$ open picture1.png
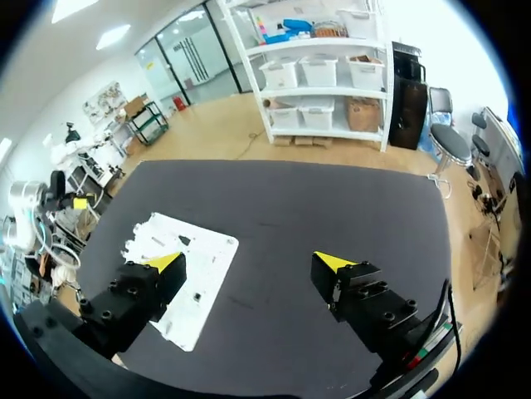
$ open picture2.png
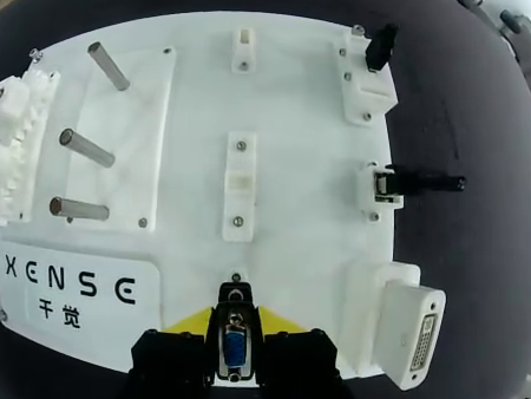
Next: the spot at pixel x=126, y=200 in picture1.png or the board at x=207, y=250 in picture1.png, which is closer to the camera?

The board at x=207, y=250 in picture1.png is nearer the lens.

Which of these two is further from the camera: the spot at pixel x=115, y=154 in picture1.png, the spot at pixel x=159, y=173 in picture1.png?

The spot at pixel x=115, y=154 in picture1.png, I'd say.

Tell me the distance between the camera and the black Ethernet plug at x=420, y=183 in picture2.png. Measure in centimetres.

Roughly 9.3 centimeters.

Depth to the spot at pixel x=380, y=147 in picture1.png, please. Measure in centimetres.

Close to 118.4 centimeters.

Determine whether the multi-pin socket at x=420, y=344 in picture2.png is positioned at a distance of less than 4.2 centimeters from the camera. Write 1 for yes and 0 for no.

0

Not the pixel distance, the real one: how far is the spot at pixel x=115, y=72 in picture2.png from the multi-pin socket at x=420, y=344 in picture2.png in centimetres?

Roughly 19.9 centimeters in a straight line.

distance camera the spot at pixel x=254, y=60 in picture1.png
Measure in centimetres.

The camera is 139.9 centimeters from the spot at pixel x=254, y=60 in picture1.png.

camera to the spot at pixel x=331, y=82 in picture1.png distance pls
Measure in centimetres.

Close to 98.5 centimeters.

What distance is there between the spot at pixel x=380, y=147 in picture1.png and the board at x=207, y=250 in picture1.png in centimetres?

roughly 152.1 centimeters

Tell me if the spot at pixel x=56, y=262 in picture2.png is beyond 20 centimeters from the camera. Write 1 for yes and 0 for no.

0

